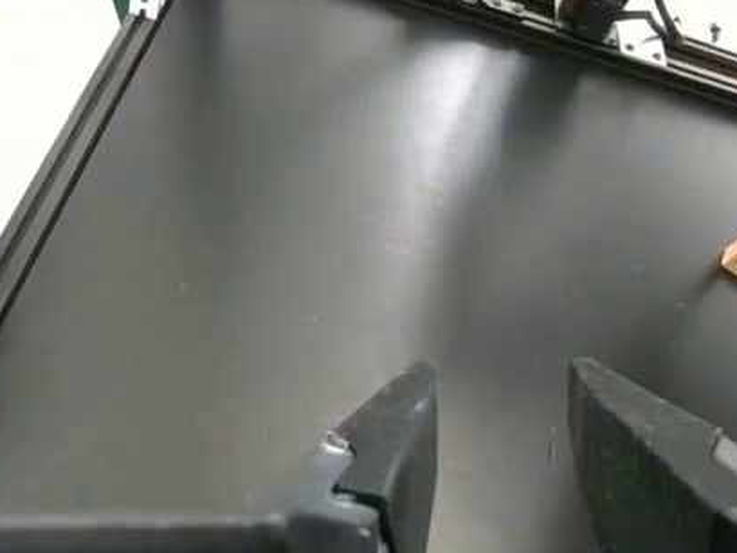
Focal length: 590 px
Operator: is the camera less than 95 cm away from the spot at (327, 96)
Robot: yes
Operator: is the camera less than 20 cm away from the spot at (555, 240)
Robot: no
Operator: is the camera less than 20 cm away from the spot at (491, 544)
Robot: no
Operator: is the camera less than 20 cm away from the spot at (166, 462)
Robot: no
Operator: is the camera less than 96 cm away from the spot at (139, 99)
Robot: yes
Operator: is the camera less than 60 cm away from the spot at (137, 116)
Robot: yes
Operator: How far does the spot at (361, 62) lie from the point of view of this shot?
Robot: The spot at (361, 62) sits about 49.4 cm away.
